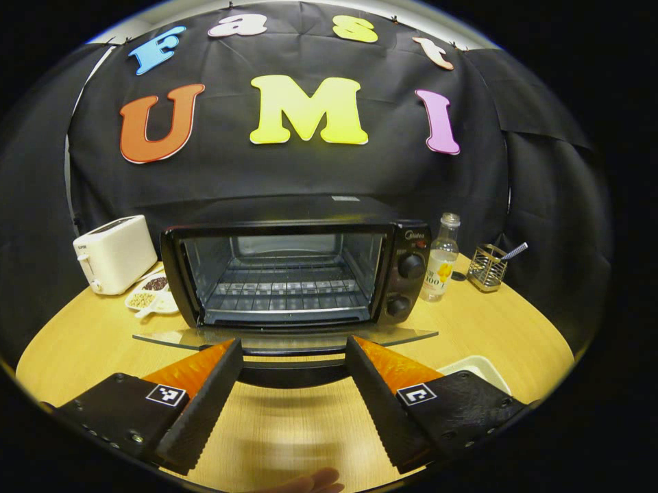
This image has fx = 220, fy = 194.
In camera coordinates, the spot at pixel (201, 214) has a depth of 27 centimetres.
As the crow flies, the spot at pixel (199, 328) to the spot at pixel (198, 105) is 66 centimetres.
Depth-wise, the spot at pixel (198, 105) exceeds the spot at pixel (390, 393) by 35 centimetres.
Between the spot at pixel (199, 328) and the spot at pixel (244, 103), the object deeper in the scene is the spot at pixel (244, 103).
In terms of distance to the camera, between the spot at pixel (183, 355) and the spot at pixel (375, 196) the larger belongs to the spot at pixel (375, 196).
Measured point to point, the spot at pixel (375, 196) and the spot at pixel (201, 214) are 49 centimetres apart.
